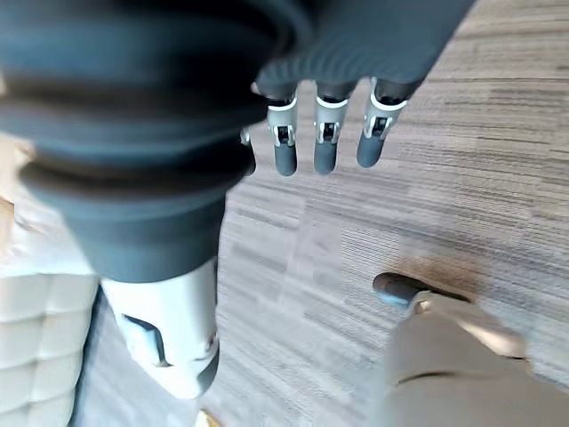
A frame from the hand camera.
Prompt: which one closer to camera, pixel <445, 164> or pixel <304, 349>? Reply in plain English.
Response: Pixel <445, 164> is the nearer one.

Prompt: How far into the scene is pixel <362, 184>, counting from the camera in cm? Reply in plain English.
Response: Somewhere near 63.9 centimetres.

Prompt: Does pixel <497, 286> lie beyond 40 centimetres of the camera? (Y/N)
Response: Y

Prompt: What distance is pixel <441, 250> from the camera at in cm? Reply in plain English.
Response: 54.8 centimetres.

Prompt: Between pixel <497, 286> and pixel <342, 413>, how far is it in cm? Reply in plain English.
Response: I get 41.5 centimetres.

Prompt: What depth does the camera see pixel <380, 309> at in cm? Reply in plain English.
Response: The camera is 60.0 centimetres from pixel <380, 309>.

